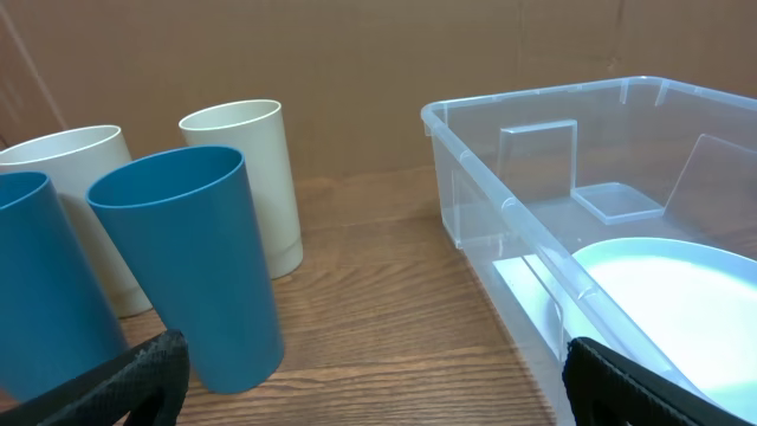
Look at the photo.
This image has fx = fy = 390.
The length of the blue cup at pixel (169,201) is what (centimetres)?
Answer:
I'd say 17.7 centimetres.
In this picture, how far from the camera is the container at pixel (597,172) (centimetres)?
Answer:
The camera is 46.9 centimetres from the container at pixel (597,172).
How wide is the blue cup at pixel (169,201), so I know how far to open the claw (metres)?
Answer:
About 0.076 metres.
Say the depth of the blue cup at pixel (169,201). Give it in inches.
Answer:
That's 7.8 inches.
